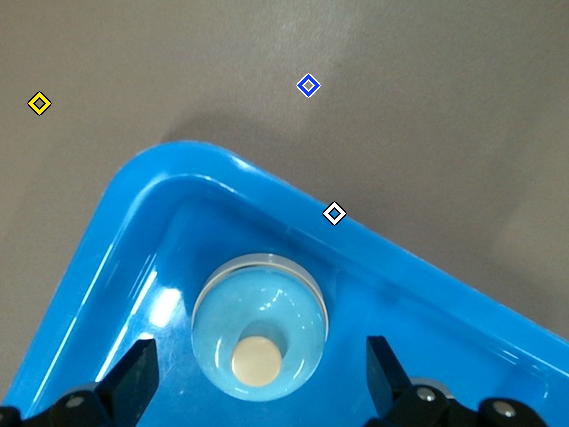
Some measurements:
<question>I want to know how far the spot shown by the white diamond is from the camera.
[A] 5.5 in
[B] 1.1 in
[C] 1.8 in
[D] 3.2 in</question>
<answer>A</answer>
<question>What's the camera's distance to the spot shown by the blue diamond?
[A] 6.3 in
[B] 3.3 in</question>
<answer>A</answer>
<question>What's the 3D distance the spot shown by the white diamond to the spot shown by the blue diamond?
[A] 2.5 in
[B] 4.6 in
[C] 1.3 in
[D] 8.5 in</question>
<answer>A</answer>
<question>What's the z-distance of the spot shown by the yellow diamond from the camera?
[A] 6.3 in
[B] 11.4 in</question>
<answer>A</answer>
